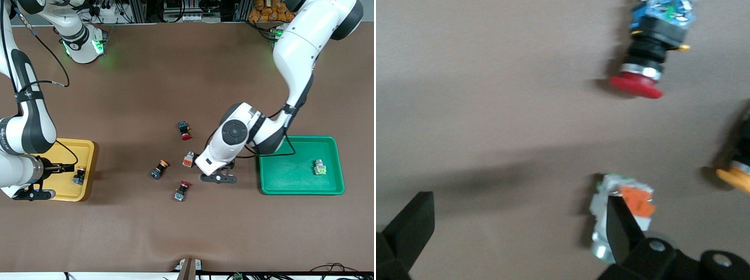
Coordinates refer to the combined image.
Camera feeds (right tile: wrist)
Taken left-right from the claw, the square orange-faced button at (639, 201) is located 85 mm to the right.
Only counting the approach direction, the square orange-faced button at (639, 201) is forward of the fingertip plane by 52 mm.
